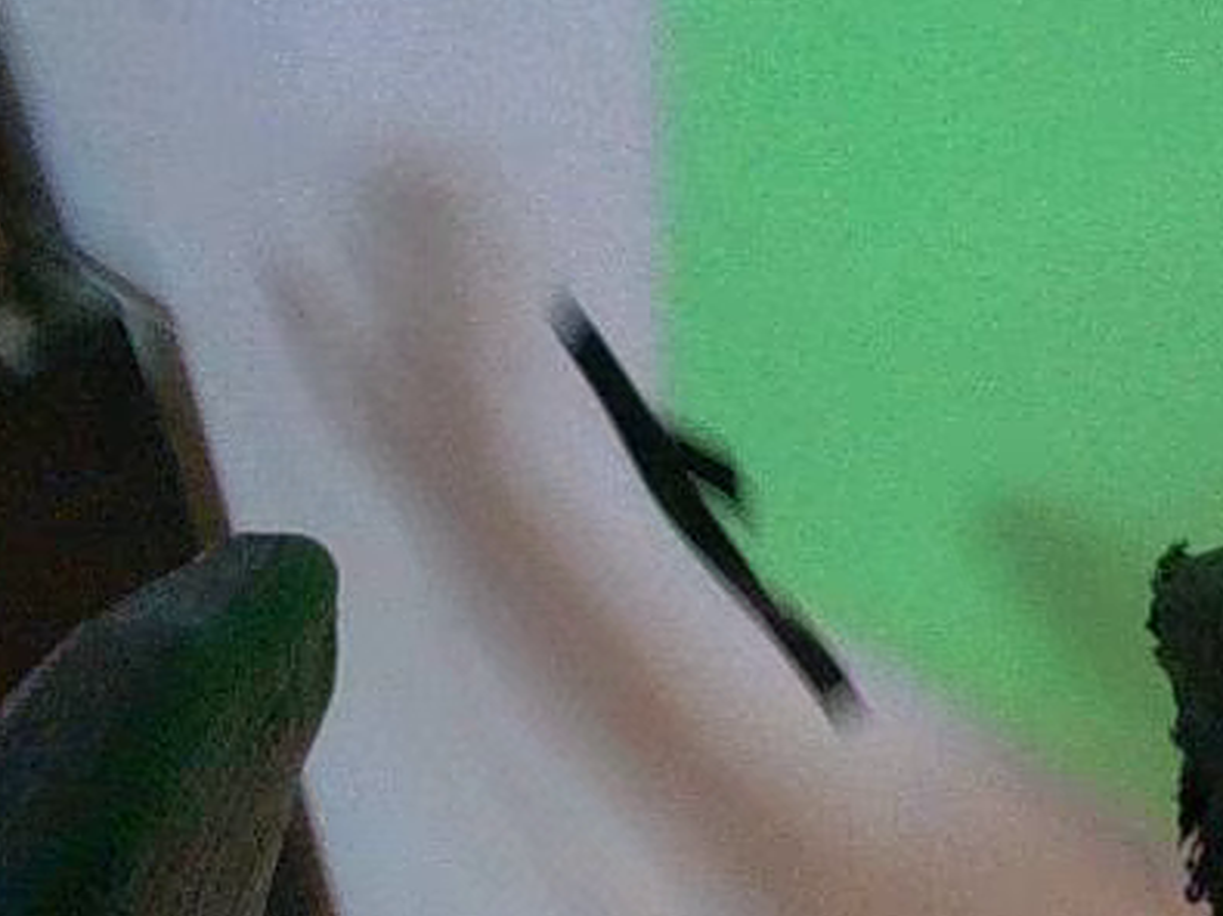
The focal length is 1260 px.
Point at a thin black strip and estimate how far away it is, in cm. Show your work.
Pixel: (695, 502)
Edge pixels: (568, 294), (849, 716)
Size in the image = √((849 − 568)² + (716 − 294)²) = 507 px
Actual size ≈ 13.1 cm
Distance from the camera = focal length × actual size ÷ size in the image = 1260 × 13.1 ÷ 507 = 32.6 cm
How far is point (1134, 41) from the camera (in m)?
0.188
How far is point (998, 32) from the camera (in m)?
0.205
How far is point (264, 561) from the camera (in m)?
0.093
